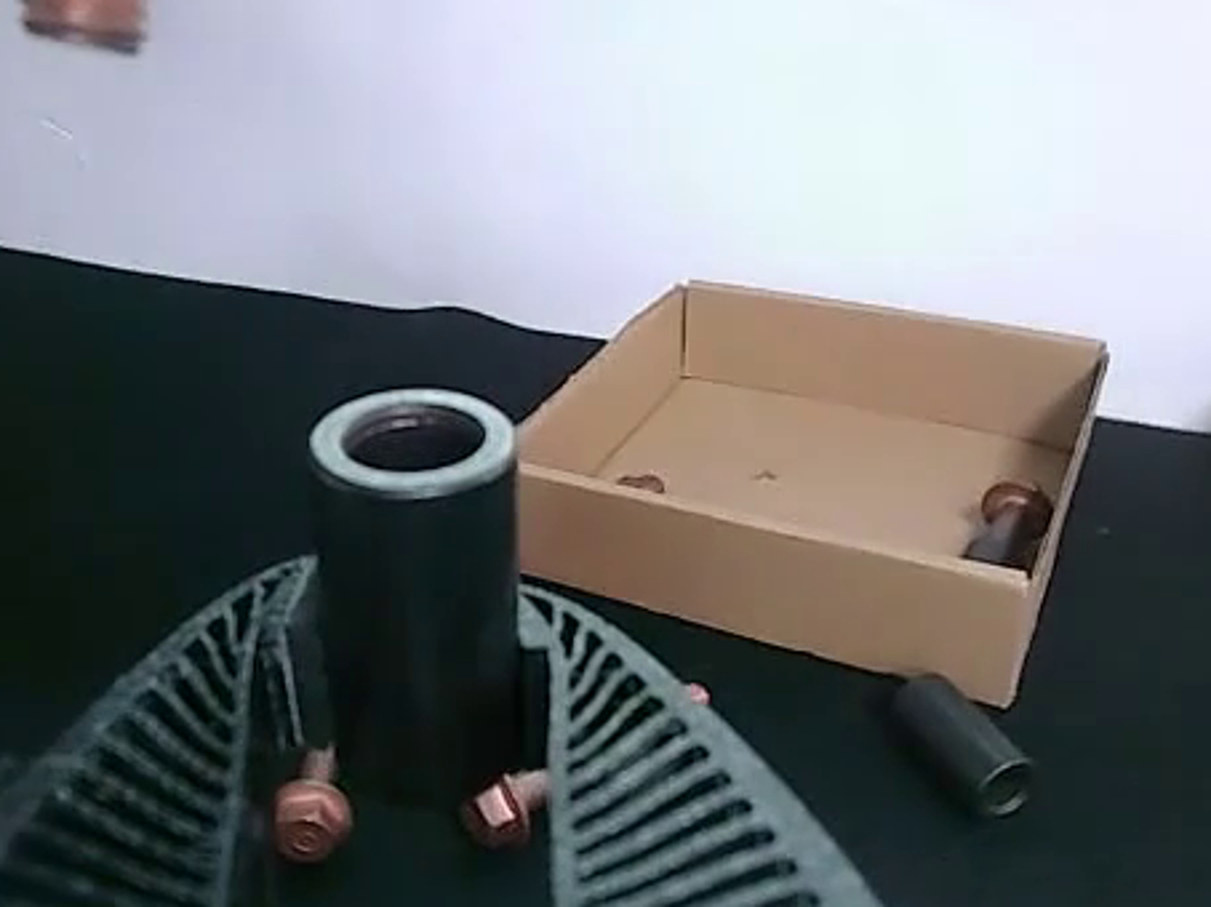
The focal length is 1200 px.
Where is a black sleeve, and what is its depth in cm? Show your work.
Location: (414, 588)
Endpoints: (404, 391), (444, 808)
Apparent size = √((444 − 404)² + (808 − 391)²) = 419 px
Physical size ≈ 4.2 cm
Distance = focal length × physical size ÷ apparent size = 1200 × 4.2 ÷ 419 = 12.0 cm
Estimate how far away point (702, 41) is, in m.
0.46
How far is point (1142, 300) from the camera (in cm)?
42.5
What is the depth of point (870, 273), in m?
0.47
